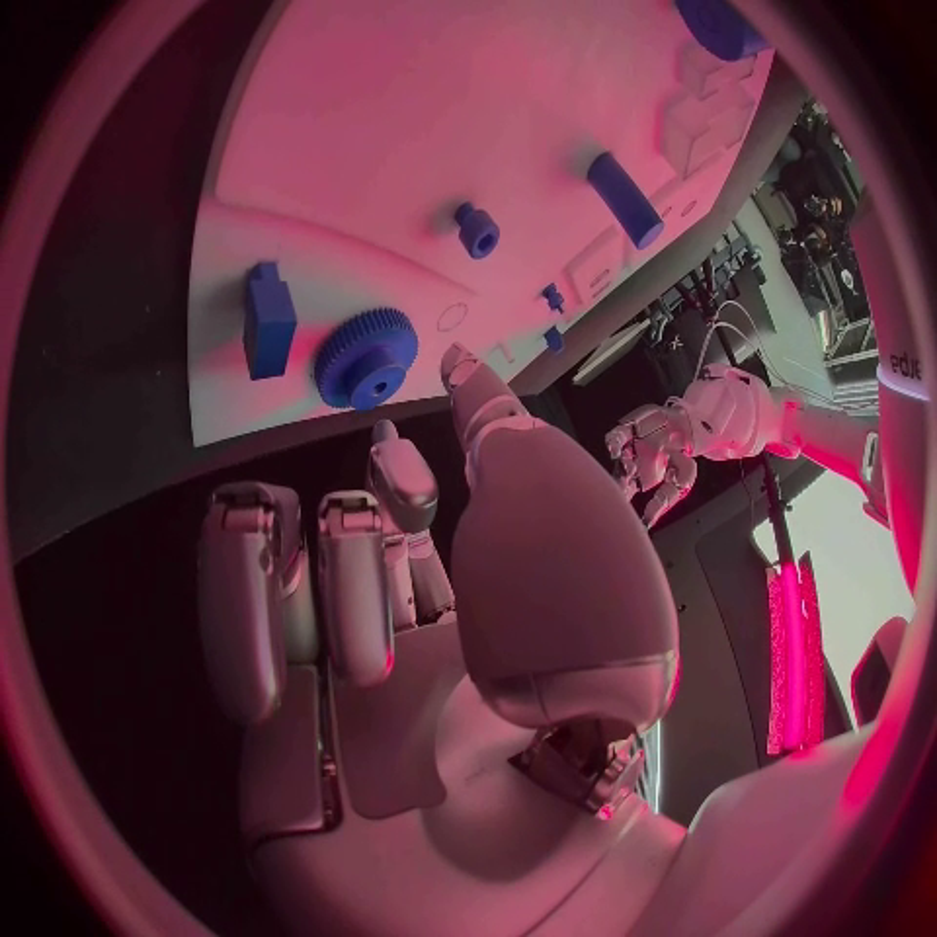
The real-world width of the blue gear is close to 5.6 cm.
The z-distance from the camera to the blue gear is 12.1 cm.
